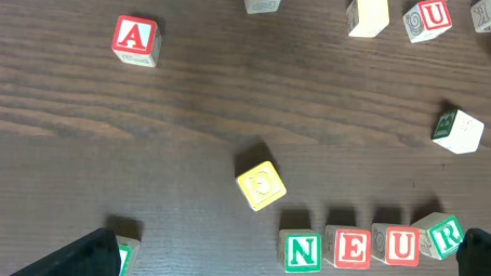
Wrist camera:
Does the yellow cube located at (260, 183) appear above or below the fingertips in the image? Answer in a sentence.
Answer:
In the image, the yellow cube located at (260, 183) is above the fingertips.
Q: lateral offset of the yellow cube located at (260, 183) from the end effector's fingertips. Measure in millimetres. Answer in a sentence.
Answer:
Lining my fingers up with the yellow cube located at (260, 183) takes a sideways move of 20 mm left.
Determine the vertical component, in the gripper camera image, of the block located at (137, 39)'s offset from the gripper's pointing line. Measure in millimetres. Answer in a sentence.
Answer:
Looking through the wrist camera, the vertical separation between the gripper's forward line and the block located at (137, 39) is 11 mm up.
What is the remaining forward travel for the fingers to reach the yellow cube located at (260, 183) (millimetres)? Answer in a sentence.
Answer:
The forward offset of the yellow cube located at (260, 183) from the gripper's fingertips along the gripper's pointing direction is 159 mm.
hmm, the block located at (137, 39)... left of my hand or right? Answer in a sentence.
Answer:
To reach the block located at (137, 39), the hand has to go left.
